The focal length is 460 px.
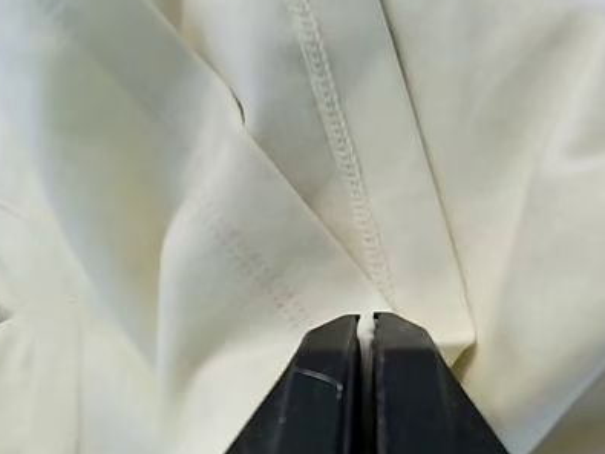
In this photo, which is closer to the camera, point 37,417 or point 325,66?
point 325,66

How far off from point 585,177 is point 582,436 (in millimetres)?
47

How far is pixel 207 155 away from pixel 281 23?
1.40 inches

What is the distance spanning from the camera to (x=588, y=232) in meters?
0.07

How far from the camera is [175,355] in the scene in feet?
0.37

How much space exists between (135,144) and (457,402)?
108mm

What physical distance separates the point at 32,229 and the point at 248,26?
10.8 cm

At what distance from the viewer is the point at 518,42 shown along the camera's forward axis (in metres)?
0.10

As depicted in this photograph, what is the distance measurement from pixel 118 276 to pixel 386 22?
0.09 metres

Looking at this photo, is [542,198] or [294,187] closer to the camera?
[542,198]

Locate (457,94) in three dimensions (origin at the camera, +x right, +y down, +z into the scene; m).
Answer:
(0.034, -0.029, 0.105)

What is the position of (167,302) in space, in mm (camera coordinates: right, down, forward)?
(-32, 19, 117)

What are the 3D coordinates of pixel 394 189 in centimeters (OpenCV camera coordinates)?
(2.1, -0.8, 10.5)

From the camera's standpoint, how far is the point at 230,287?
0.11 metres

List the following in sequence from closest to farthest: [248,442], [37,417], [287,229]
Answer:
[248,442] < [287,229] < [37,417]

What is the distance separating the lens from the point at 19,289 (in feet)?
0.60

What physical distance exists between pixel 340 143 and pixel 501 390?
64 mm

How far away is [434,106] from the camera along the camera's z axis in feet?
0.35

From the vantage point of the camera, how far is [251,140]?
11.8 cm

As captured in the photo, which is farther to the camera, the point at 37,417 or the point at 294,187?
the point at 37,417

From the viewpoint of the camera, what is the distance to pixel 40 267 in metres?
0.17

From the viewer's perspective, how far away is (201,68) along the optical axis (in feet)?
0.43

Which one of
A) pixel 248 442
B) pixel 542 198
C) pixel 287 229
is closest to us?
pixel 248 442
